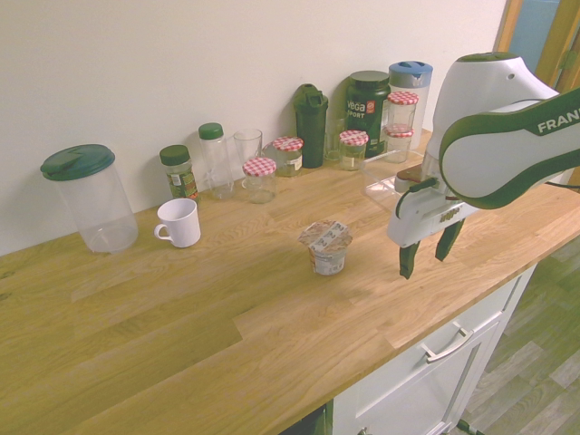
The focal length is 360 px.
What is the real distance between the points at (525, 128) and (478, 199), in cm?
8.1
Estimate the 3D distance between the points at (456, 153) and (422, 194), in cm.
14.4
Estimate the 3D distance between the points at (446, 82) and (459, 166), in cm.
14.5
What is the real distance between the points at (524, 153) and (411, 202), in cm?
18.1
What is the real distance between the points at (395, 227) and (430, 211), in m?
0.06
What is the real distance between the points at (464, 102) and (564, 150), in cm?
15.6
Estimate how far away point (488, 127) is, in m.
0.34
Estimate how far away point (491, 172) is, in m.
0.34
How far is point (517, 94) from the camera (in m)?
0.41
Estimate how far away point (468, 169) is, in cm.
36.0
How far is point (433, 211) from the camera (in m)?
0.53
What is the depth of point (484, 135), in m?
0.34
